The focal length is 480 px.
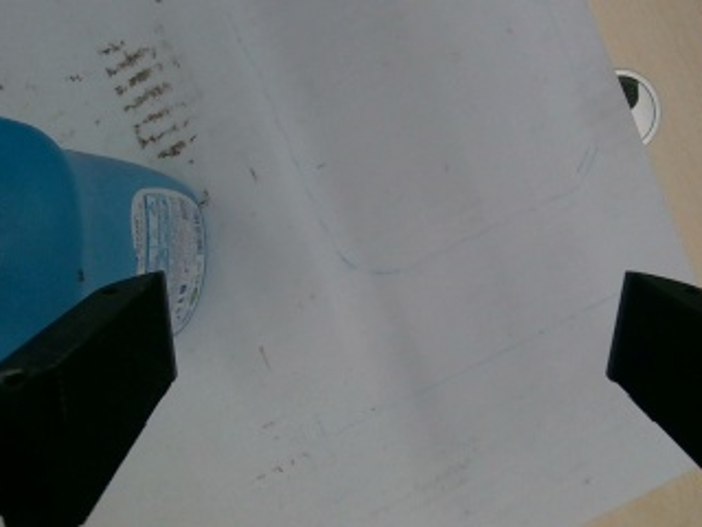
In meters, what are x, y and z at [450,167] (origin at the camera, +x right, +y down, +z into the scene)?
(0.060, -0.057, 0.287)

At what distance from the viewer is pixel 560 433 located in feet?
0.980

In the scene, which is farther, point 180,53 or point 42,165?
point 180,53

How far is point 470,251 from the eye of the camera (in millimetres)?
290

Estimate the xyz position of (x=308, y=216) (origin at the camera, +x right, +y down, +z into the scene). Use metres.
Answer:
(-0.025, -0.028, 0.281)

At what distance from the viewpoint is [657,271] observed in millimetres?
302

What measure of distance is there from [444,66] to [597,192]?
0.122 m

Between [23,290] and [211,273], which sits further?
[211,273]

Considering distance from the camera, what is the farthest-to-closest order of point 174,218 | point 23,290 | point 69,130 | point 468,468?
point 468,468 → point 69,130 → point 174,218 → point 23,290

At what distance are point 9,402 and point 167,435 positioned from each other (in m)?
0.246

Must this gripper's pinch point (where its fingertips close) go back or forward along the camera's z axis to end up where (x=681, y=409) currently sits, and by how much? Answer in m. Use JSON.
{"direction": "back", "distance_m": 0.029}

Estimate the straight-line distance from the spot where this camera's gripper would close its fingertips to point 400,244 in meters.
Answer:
0.176

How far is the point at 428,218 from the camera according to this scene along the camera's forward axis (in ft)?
0.942

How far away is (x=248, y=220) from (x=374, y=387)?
0.407 feet

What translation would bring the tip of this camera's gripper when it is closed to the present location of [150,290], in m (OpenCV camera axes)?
(-0.046, -0.001, -0.024)

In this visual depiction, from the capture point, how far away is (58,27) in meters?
0.265

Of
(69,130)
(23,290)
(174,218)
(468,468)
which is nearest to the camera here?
(23,290)

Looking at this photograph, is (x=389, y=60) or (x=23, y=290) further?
(x=389, y=60)

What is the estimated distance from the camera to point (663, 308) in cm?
8.5

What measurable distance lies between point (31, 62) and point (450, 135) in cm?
24.3

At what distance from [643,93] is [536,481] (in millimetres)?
262

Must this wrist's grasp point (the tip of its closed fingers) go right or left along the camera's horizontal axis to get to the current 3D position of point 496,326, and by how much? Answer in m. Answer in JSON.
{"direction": "right", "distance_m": 0.081}

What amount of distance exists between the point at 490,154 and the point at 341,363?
0.155 meters

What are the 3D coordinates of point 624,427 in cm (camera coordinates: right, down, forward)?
(17.3, 10.4, 30.2)

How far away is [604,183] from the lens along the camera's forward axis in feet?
0.972

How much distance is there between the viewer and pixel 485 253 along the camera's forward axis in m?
0.291

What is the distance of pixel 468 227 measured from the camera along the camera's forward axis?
289 millimetres
